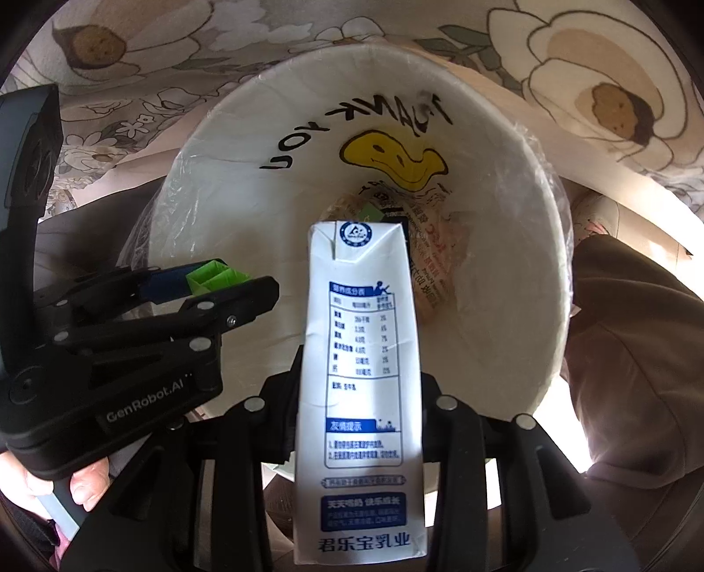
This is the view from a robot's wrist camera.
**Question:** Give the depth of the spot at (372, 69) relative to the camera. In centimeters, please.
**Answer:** Somewhere near 9.8 cm.

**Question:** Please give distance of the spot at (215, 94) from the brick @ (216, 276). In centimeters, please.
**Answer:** Just about 11.6 cm.

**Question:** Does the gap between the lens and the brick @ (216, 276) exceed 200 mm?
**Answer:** no

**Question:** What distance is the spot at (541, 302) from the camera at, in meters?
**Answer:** Around 0.090 m.

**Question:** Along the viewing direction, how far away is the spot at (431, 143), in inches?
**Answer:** It's roughly 5.6 in from the lens.

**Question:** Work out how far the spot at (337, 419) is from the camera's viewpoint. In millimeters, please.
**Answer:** 68 mm from the camera.

